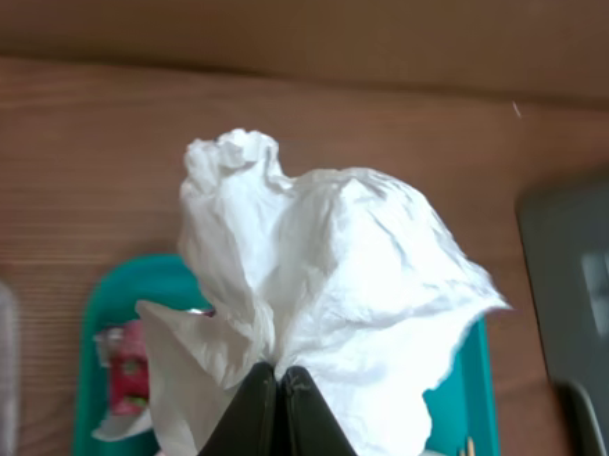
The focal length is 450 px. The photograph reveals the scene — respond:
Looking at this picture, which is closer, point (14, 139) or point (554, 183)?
point (14, 139)

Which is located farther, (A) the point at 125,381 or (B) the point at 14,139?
(B) the point at 14,139

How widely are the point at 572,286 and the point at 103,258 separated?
367 millimetres

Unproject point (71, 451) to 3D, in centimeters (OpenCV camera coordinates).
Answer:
(-15.6, 14.9, 29.0)

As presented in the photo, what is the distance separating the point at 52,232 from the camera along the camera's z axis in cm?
31.9

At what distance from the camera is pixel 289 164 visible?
0.378 m

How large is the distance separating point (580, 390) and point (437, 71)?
0.284m

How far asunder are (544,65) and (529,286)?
191 millimetres

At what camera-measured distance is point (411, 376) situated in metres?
0.126

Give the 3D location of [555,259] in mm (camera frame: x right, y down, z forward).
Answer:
(209, 27, 386)

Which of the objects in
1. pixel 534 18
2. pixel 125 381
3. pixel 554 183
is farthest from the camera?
pixel 554 183

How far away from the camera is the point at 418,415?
125mm

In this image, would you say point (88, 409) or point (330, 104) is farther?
point (330, 104)

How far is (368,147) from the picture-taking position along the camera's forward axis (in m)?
0.400

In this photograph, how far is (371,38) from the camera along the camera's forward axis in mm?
336

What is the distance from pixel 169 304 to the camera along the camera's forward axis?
325mm

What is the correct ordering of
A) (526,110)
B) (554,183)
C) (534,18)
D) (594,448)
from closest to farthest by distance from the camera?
(534,18) → (594,448) → (554,183) → (526,110)

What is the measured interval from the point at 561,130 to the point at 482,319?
8.77 inches

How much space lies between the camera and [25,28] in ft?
0.998

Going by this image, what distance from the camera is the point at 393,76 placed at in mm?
393

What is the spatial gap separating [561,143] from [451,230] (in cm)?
16.1

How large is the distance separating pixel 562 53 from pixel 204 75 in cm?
29.4

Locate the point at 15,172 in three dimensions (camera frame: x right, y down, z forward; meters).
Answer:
(-0.215, -0.041, 0.322)
